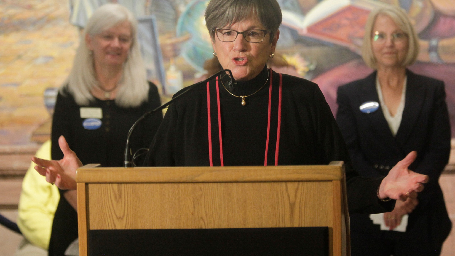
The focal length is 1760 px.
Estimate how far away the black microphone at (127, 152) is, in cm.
521.5
